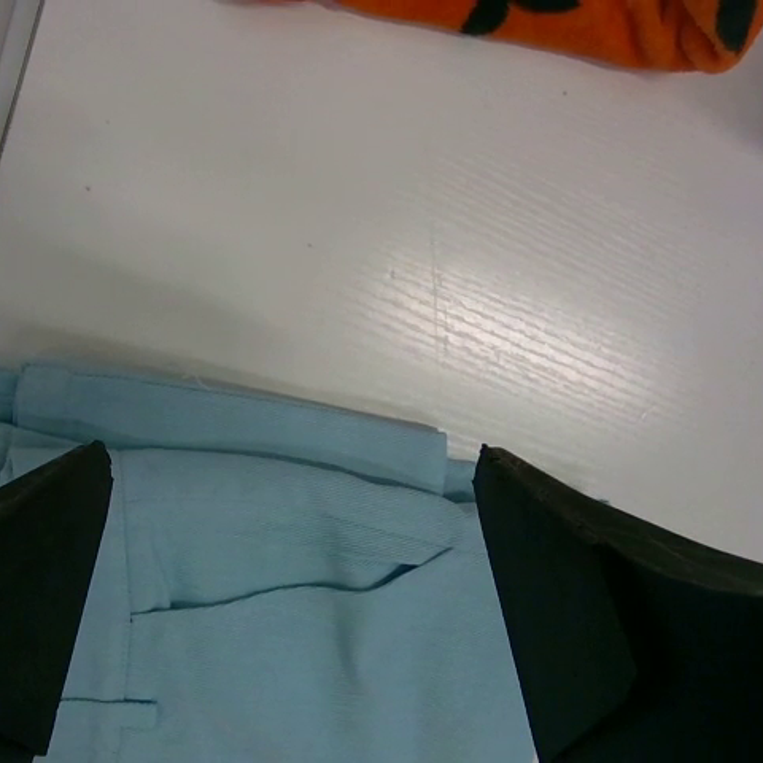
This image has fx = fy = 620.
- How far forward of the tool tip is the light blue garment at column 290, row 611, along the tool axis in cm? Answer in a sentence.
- It's 1.7 centimetres.
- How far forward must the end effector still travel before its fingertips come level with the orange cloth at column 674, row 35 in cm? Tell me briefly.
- 17.6 centimetres in the pointing direction.
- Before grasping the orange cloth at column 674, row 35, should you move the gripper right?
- Yes.
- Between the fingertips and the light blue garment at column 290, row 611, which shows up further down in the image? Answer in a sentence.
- The light blue garment at column 290, row 611 is further down in the image.
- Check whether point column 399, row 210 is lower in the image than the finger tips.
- No.
